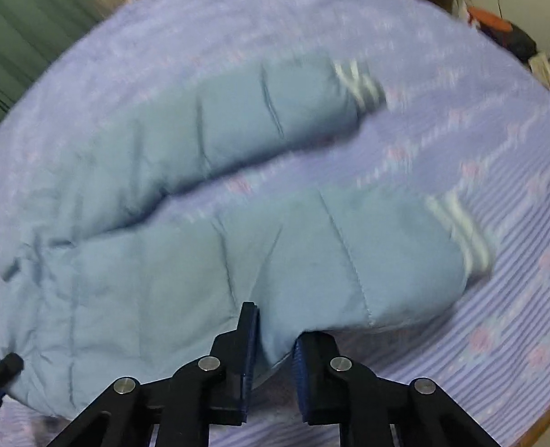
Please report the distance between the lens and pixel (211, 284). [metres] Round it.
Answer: It's about 0.15 metres away.
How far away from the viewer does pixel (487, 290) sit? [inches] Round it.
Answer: It's roughly 5 inches from the lens.
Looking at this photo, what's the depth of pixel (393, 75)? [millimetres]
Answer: 240 millimetres from the camera.
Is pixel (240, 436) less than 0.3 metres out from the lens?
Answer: Yes.
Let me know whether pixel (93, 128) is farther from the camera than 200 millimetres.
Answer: Yes.
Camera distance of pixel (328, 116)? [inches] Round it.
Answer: Roughly 8 inches from the viewpoint.
